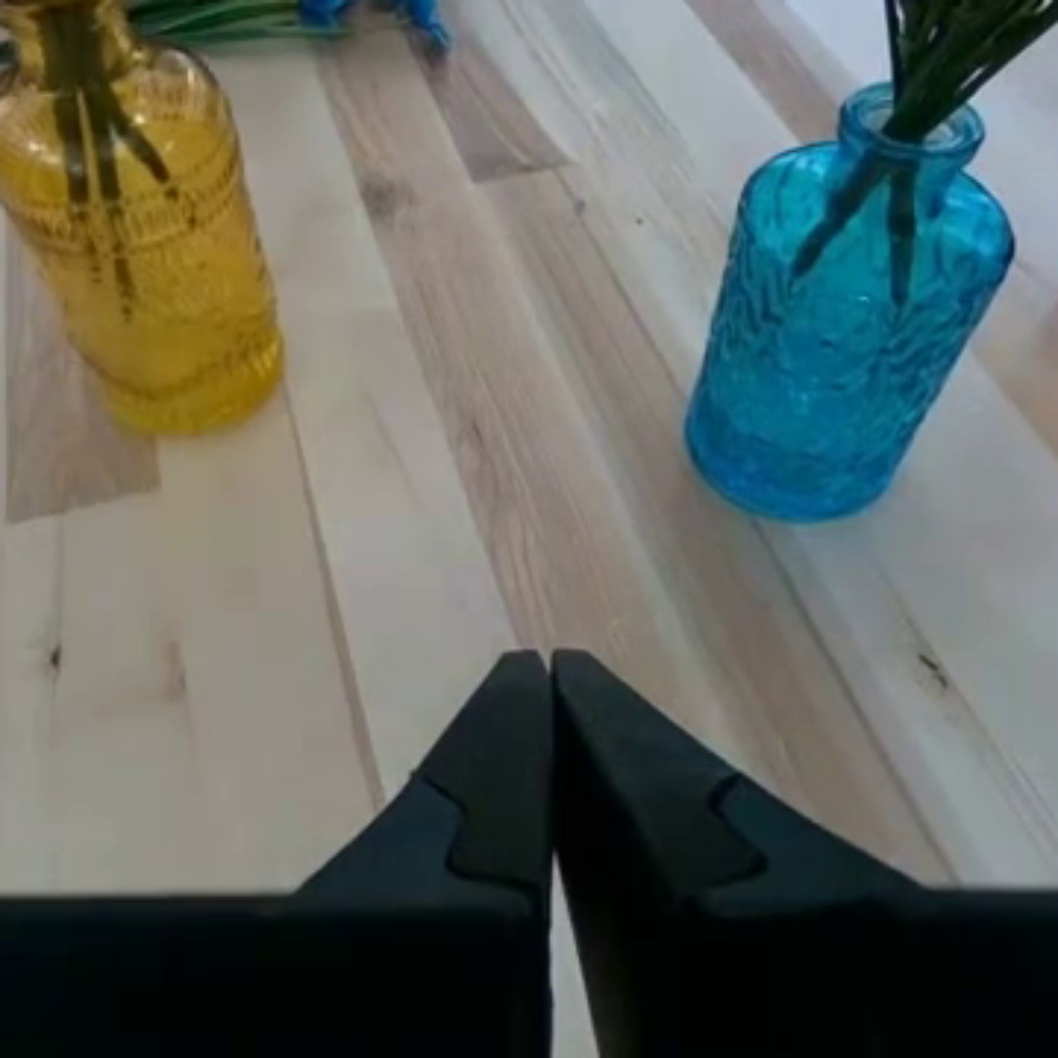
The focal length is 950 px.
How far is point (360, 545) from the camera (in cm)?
27.4
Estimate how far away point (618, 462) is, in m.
0.289
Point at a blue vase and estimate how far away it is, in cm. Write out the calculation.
Location: (871, 239)
Edges: (728, 274), (965, 340)
Apparent span = √((965 − 728)² + (340 − 274)²) = 246 px
True span ≈ 5.8 cm
Distance from the camera = focal length × true span / apparent span = 950 × 5.8 / 246 = 22.4 cm
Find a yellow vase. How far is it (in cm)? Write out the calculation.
Location: (107, 127)
Edges: (21, 233), (241, 181)
Apparent span = √((241 − 21)² + (233 − 181)²) = 226 px
True span ≈ 5.9 cm
Distance from the camera = focal length × true span / apparent span = 950 × 5.9 / 226 = 24.8 cm
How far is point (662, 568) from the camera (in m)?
0.267
